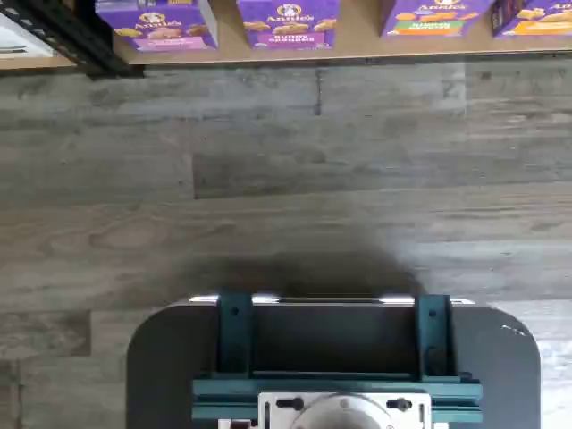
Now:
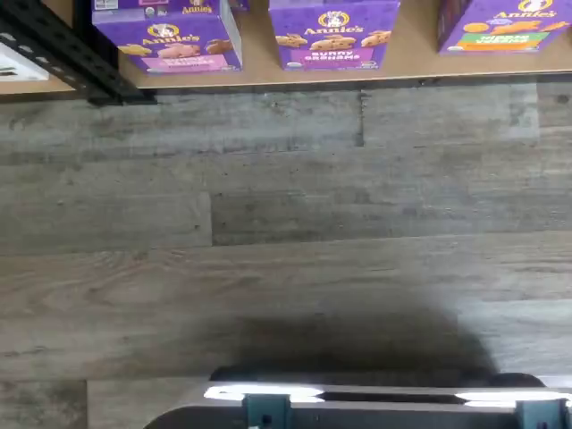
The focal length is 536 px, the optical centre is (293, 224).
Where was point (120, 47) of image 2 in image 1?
[116, 30]
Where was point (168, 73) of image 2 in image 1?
[155, 52]
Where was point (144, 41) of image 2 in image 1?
[136, 26]
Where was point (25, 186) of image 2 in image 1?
[33, 148]
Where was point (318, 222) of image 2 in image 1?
[283, 179]
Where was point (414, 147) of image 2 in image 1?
[362, 115]
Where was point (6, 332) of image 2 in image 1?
[20, 271]
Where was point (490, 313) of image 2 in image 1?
[422, 252]
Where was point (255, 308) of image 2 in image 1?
[230, 250]
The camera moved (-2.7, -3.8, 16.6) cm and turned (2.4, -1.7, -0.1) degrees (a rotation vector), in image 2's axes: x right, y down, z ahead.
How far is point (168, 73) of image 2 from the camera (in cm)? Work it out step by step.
In image 1: (155, 52)
Lens distortion: small
Corrected for the turn = (155, 52) rotated by (-2.4, 1.7, 0.1) degrees = (174, 77)
Disparity in x = 174 − 168 = 6 px, too small to triangulate
Estimated depth ≈ 76.9 cm
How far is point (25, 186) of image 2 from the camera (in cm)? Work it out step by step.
In image 1: (33, 148)
Lens distortion: small
Corrected for the turn = (33, 148) rotated by (-2.4, 1.7, 0.1) degrees = (54, 171)
Disparity in x = 54 − 25 = 29 px
Pixels from centre = 54 − 293 = -239 px
Depth = (focal length × move right − pixels from centre × move ahead) ÷ disparity = (536 × (-2.7) − (-239) × 16.6) ÷ 29 = (-1447.2 − (-3967.4)) ÷ 29 = 2520.2 ÷ 29 = 86.9 cm
